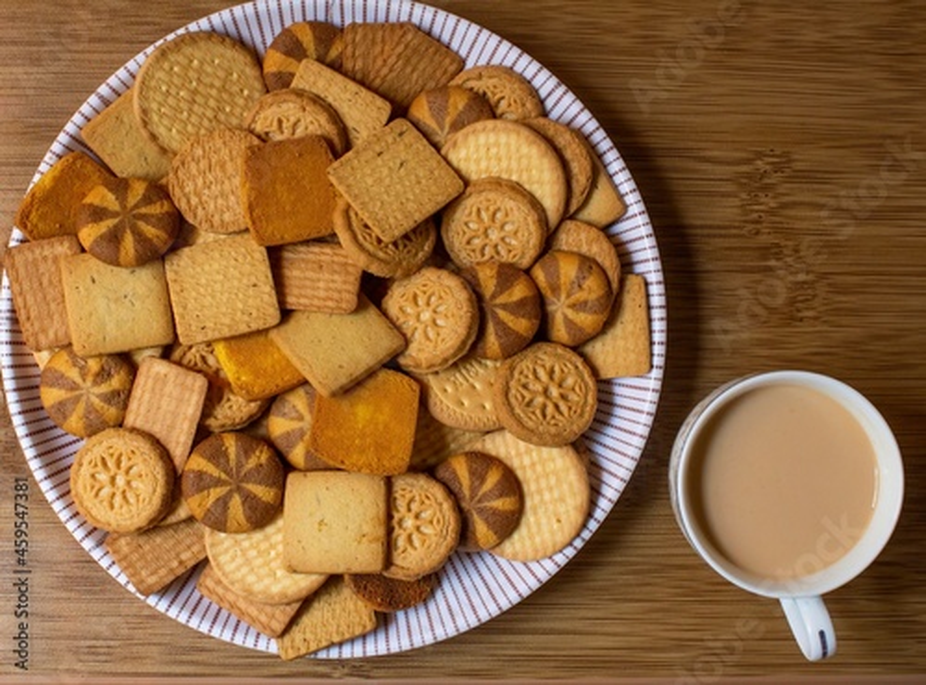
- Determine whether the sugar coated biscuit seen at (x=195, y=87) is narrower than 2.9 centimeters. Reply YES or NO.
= NO.
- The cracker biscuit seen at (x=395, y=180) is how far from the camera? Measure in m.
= 0.555
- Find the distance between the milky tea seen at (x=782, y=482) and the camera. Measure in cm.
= 56.6
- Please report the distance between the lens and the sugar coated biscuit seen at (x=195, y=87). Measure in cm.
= 56.9
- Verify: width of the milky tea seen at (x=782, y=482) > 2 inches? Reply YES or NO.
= YES.
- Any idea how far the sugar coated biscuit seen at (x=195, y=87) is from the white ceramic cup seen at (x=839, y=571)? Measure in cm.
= 31.9
